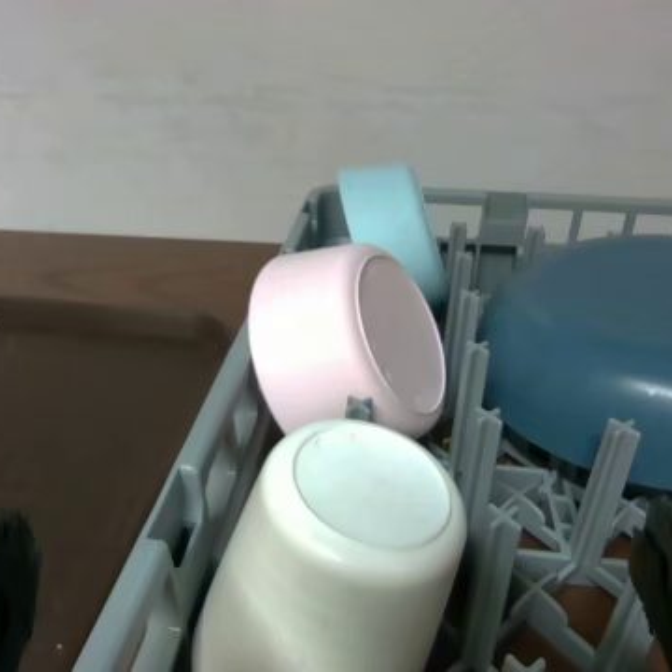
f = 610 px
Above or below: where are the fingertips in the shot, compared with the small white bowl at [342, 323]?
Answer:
Below.
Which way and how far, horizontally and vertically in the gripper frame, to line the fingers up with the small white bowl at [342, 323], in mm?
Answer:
Right 6 millimetres / down 36 millimetres.
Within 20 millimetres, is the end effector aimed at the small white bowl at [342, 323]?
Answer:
No.
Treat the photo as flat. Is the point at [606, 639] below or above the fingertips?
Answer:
Below.
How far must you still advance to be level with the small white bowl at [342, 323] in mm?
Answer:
174 millimetres.
